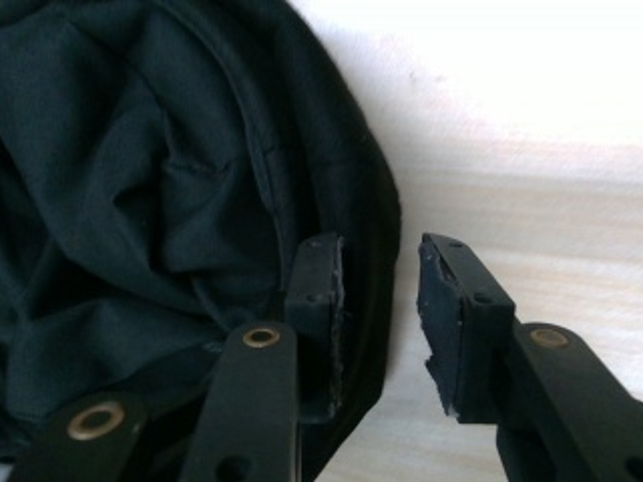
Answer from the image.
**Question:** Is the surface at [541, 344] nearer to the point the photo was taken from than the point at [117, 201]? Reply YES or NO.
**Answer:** YES.

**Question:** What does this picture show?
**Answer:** A black two-fingered gripper is open over the edge of a piece of dark, wrinkled fabric lying on a pale, wood-look surface.

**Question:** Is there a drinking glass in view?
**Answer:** No, there isn't one.

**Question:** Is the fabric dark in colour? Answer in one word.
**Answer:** Yes

